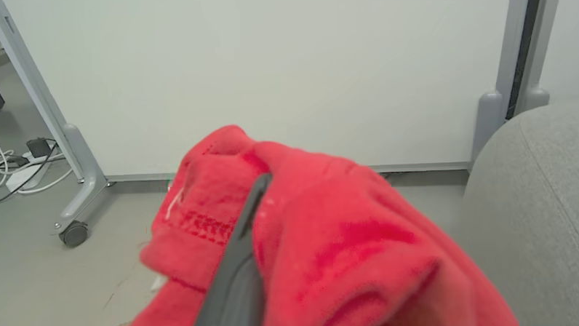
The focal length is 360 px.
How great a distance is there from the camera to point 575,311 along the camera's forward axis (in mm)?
238

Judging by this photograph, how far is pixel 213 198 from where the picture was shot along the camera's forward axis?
3.58 inches

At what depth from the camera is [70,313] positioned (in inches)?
27.10

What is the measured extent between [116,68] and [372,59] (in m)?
0.538

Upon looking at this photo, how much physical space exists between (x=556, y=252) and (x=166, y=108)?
743 mm

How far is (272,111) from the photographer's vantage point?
2.506ft

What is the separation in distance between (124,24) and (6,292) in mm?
648

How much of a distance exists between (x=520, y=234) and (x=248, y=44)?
55.2cm

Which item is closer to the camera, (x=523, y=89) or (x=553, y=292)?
(x=553, y=292)

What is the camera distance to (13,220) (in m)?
0.989

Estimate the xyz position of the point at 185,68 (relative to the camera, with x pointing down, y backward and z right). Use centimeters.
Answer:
(-19.7, -73.5, -21.6)

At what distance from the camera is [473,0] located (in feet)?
1.920

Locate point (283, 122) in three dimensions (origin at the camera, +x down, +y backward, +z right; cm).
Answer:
(-8.8, -77.7, -1.5)

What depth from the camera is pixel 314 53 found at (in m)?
0.678

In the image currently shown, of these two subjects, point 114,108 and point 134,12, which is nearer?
point 134,12

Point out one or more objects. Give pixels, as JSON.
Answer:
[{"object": "red cloth", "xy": [374, 257]}]

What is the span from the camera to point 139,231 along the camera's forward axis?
2.813 feet

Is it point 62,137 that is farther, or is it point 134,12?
point 62,137
